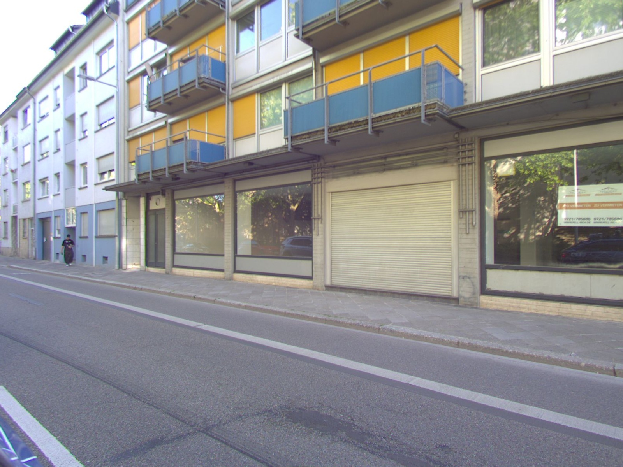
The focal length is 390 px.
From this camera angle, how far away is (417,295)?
872cm

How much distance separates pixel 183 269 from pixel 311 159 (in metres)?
7.50

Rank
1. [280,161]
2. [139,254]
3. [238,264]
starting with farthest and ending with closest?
[139,254]
[238,264]
[280,161]

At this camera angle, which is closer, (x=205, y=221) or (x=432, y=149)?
(x=432, y=149)

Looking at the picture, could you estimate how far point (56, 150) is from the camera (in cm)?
2580

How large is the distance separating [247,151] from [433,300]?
746 cm

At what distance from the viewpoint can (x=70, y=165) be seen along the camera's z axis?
80.5ft

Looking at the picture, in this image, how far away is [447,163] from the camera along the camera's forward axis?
833cm

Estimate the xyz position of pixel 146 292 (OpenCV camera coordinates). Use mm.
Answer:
(-5139, 1776, 12045)

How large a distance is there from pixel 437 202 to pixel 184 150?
7.98m

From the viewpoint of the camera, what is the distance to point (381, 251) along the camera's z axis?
937cm

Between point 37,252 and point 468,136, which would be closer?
point 468,136

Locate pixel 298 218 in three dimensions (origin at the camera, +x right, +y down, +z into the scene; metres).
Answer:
(-0.71, -0.83, 21.44)

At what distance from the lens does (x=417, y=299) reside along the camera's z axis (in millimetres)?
8706

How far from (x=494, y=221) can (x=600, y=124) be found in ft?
8.10

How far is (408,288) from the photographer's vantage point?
29.3 ft

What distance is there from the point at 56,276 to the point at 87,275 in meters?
2.15

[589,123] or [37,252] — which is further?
[37,252]

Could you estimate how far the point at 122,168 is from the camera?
18.5m

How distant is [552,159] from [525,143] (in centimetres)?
103

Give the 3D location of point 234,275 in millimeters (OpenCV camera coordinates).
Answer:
(-2577, 1382, 12999)

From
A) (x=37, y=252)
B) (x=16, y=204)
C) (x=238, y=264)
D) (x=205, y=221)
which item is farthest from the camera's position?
(x=16, y=204)

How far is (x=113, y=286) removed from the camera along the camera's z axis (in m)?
13.7
